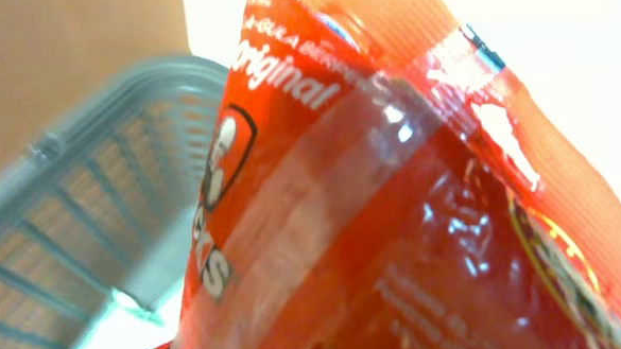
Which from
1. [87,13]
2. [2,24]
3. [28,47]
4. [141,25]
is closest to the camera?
[2,24]

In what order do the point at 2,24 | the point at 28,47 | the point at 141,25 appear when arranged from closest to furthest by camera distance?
the point at 2,24 → the point at 28,47 → the point at 141,25

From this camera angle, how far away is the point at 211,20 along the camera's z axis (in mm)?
631

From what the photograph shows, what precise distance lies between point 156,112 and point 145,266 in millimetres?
213

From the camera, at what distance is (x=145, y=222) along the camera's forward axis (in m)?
0.471

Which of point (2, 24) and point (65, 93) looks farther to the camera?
point (65, 93)

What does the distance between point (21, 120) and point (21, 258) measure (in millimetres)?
229

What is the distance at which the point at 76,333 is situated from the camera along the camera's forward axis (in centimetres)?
39.8

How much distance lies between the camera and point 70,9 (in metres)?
0.439

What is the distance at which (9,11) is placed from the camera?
376 millimetres

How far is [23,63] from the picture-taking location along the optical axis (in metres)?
0.412

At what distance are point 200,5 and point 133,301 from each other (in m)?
0.498

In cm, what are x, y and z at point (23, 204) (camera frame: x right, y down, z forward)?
(-24.3, 2.5, 28.6)

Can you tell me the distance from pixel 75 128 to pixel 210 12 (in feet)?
1.303

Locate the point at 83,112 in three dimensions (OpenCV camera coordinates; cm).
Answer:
(-21.2, -5.7, 31.6)

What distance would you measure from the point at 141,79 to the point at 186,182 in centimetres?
18.2

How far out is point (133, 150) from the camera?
387 millimetres

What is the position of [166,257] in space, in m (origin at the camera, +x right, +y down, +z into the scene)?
(-0.200, 0.115, 0.471)

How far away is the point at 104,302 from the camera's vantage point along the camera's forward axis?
421 mm

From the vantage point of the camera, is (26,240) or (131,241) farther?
(131,241)

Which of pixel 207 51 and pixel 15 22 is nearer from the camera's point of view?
pixel 15 22

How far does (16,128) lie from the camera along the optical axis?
0.436m

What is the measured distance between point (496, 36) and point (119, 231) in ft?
1.766
